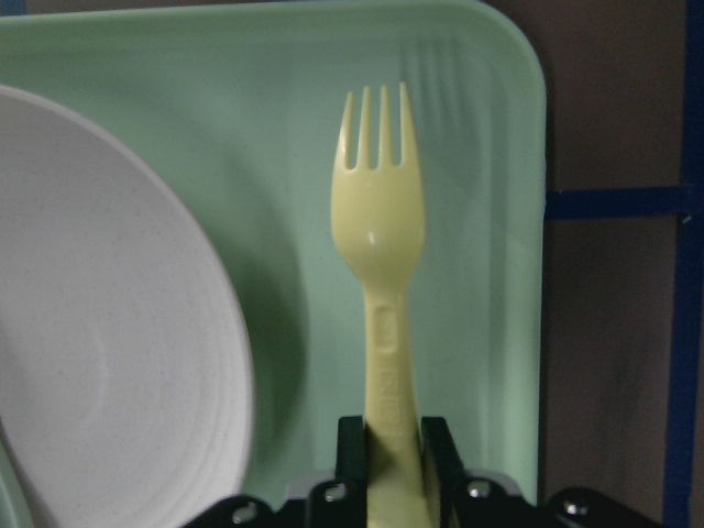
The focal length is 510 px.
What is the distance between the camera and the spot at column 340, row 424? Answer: around 156 mm
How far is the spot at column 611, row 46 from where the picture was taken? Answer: around 171 mm
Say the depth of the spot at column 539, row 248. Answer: around 177 mm
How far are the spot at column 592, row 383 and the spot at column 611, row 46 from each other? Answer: around 117 mm
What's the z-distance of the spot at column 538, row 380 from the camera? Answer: around 180 mm
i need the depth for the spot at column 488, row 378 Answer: around 185 mm
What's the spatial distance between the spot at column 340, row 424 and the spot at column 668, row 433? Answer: around 122 mm
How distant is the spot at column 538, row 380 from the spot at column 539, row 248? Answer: around 47 mm
